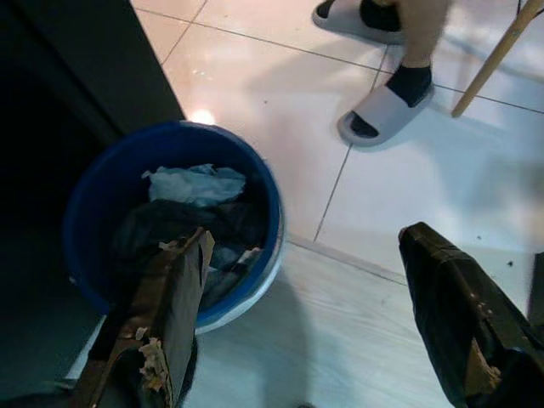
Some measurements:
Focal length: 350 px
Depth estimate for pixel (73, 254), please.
About 43.8 cm.
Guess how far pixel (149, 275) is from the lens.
The camera is 7.7 cm from pixel (149, 275).
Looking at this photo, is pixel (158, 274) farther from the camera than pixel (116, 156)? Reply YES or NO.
NO.
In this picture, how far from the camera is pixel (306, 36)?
Estimated at 93.0 cm.
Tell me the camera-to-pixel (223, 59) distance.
The camera is 92.7 cm from pixel (223, 59).
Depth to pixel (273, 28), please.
95.0 cm, roughly.
